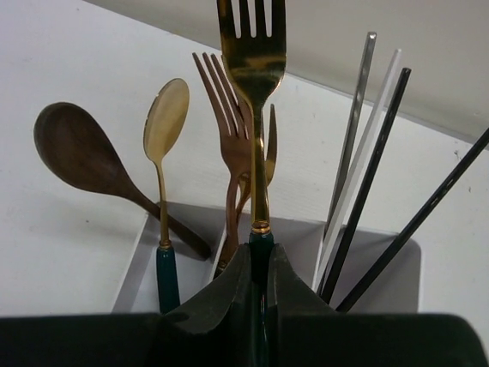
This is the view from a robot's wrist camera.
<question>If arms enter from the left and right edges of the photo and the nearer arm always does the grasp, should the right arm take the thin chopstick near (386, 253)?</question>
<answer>yes</answer>
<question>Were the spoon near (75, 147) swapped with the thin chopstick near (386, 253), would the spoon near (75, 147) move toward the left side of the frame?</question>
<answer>no</answer>
